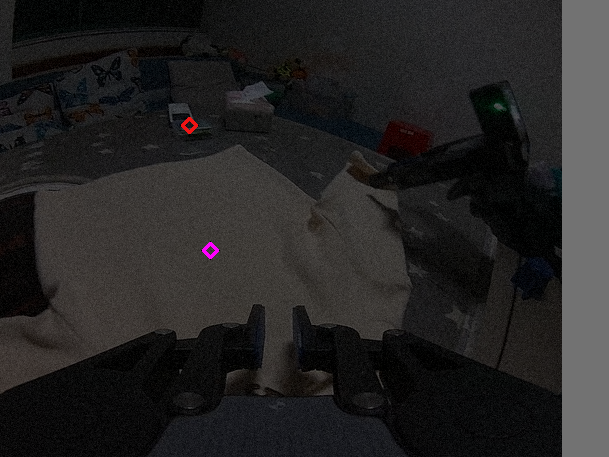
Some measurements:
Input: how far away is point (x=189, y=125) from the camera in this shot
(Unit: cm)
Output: 48.7 cm
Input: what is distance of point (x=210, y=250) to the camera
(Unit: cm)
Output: 24.3 cm
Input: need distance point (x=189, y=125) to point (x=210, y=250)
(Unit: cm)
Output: 32.6 cm
